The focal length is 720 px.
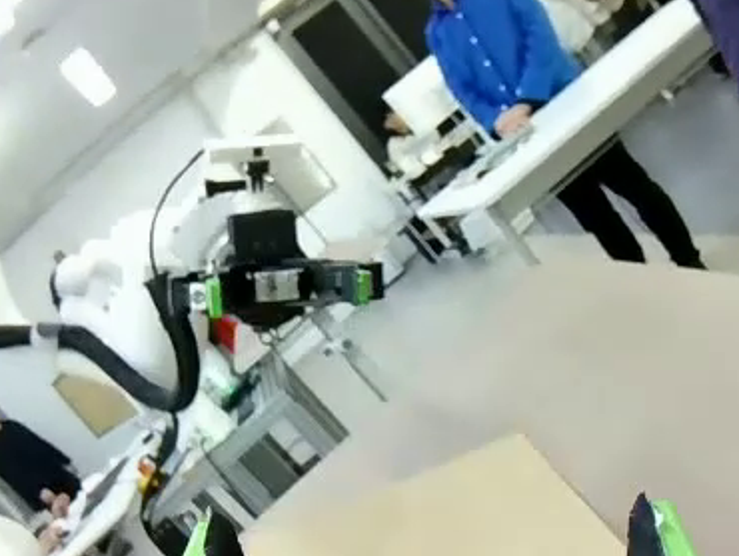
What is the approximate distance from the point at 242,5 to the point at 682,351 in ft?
16.734

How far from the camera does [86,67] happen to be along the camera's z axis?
3913 millimetres

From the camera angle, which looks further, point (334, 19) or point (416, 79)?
point (334, 19)

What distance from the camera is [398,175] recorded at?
5.116 metres

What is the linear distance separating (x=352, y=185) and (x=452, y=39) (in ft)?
12.868

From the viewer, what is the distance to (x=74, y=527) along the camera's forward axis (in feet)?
7.504

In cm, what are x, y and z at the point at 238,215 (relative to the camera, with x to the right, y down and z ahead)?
(-10.5, -5.1, 57.6)

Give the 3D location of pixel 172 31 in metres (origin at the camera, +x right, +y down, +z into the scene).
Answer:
(-1.309, -1.623, 4.490)

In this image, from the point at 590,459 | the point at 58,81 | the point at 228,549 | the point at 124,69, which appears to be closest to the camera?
the point at 228,549

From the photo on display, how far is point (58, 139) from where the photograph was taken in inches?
178.52

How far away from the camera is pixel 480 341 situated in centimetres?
87.3

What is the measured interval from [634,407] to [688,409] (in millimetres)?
59

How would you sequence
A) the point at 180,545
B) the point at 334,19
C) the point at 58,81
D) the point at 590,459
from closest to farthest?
the point at 590,459 < the point at 180,545 < the point at 58,81 < the point at 334,19

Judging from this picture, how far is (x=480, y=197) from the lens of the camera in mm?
1679

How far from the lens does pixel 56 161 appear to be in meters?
4.871

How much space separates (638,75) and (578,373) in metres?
1.270

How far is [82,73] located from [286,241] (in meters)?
3.914

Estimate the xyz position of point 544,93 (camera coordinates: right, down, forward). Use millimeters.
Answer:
(530, -571, 2137)

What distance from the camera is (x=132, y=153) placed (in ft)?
18.517

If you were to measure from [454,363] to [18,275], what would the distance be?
5.478 metres

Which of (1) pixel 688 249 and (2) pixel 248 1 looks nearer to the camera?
(1) pixel 688 249

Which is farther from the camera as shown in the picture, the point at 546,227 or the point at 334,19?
the point at 334,19

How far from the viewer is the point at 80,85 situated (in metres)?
4.074
